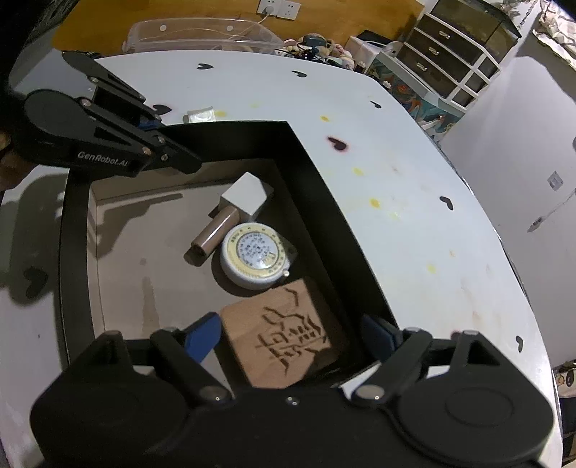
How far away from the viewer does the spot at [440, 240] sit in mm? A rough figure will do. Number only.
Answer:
316
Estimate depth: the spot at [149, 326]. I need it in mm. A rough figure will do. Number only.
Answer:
162
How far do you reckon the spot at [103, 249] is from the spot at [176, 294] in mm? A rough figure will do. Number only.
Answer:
73
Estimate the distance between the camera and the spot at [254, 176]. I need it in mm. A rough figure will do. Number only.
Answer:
246
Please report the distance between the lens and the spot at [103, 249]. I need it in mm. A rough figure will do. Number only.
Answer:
173
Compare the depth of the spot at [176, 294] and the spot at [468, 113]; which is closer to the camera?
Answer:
spot at [176, 294]
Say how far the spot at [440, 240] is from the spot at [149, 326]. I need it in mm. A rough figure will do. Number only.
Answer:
337
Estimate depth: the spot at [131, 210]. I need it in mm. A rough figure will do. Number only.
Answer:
198
